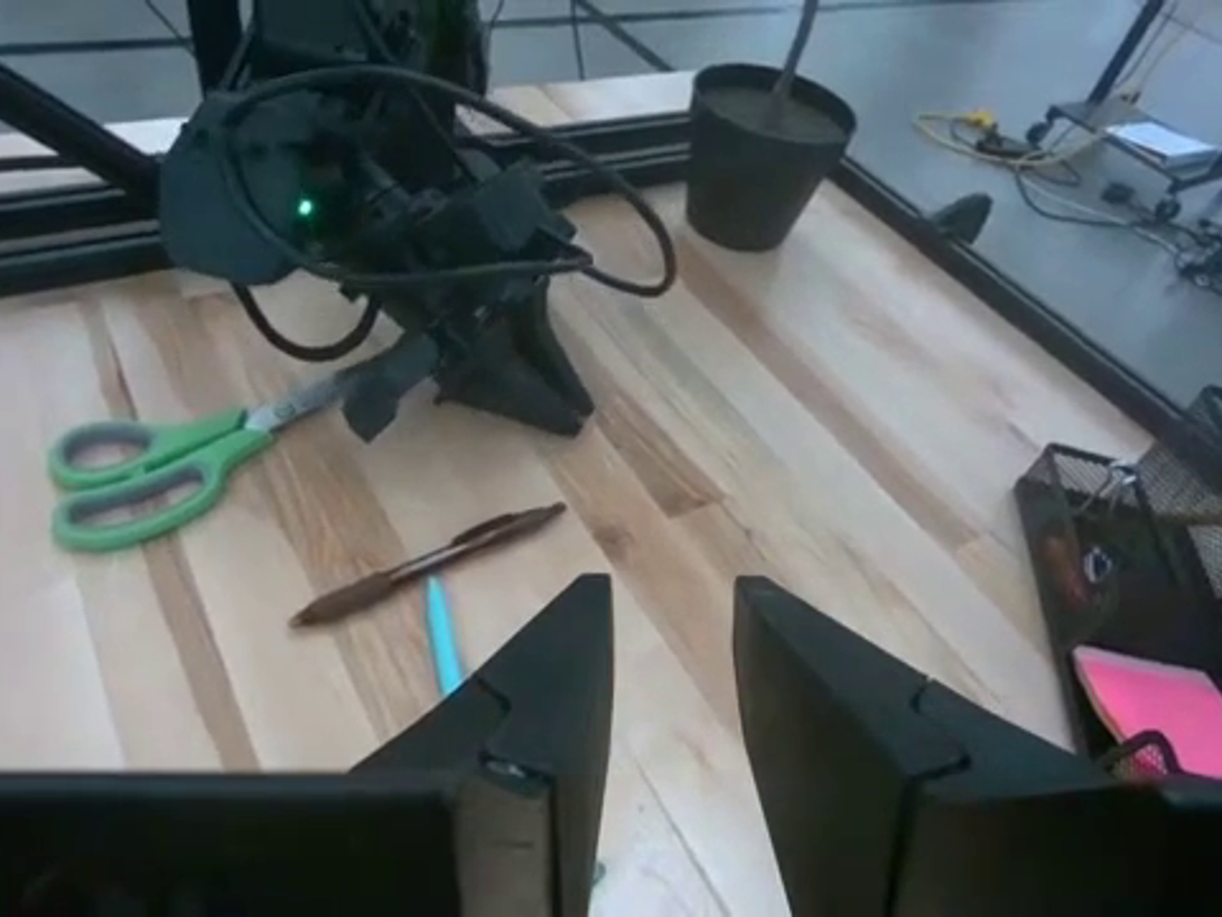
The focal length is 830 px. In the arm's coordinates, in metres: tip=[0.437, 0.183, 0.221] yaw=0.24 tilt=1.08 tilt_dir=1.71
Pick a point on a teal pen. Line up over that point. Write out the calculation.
Teal pen: pixel (444, 632)
Going straight down, the gripper lands: below the picture
Error right in the picture ≈ -0.035 m
Error up in the picture ≈ 0.126 m
Picture right, in the arm's axes = (cos(yaw), sin(yaw)) = (cos(0.24), sin(0.24)) = (0.971, 0.238)
Picture up, in the arm's axes = (-sin(yaw), cos(yaw)) = (-0.238, 0.971)
Move = error right * picture right + error up * picture up = -0.035 * (0.971, 0.238) + 0.126 * (-0.238, 0.971) = (-0.064, 0.114) m
Target = tip + move = (0.437, 0.183) + (-0.064, 0.114) = (0.373, 0.297) m
Length of the move = sqrt((-0.064)^2 + 0.114^2) = 0.131 m
Lined up to begin with (within 0.02 m)? 0.131 >= 0.02, so no
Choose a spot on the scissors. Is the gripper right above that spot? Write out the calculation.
Scissors: pixel (184, 464)
Going straight down, the gripper lands: below the picture
Error right in the picture ≈ -0.169 m
Error up in the picture ≈ 0.202 m
Picture right, in the arm's axes = (cos(yaw), sin(yaw)) = (cos(0.24), sin(0.24)) = (0.971, 0.238)
Picture up, in the arm's axes = (-sin(yaw), cos(yaw)) = (-0.238, 0.971)
Move = error right * picture right + error up * picture up = -0.169 * (0.971, 0.238) + 0.202 * (-0.238, 0.971) = (-0.212, 0.156) m
Target = tip + move = (0.437, 0.183) + (-0.212, 0.156) = (0.225, 0.339) m
Length of the move = sqrt((-0.212)^2 + 0.156^2) = 0.263 m
Lined up (within 0.02 m)? 0.263 >= 0.02, so no
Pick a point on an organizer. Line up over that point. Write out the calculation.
Organizer: pixel (1215, 610)
Going straight down, the gripper lands: below the picture
Error right in the picture ≈ 0.343 m
Error up in the picture ≈ 0.156 m
Picture right, in the arm's axes = (cos(yaw), sin(yaw)) = (cos(0.24), sin(0.24)) = (0.971, 0.238)
Picture up, in the arm's axes = (-sin(yaw), cos(yaw)) = (-0.238, 0.971)
Move = error right * picture right + error up * picture up = 0.343 * (0.971, 0.238) + 0.156 * (-0.238, 0.971) = (0.296, 0.233) m
Target = tip + move = (0.437, 0.183) + (0.296, 0.233) = (0.733, 0.416) m
Length of the move = sqrt(0.296^2 + 0.233^2) = 0.377 m
Lined up to begin with (within 0.02 m)? 0.377 >= 0.02, so no
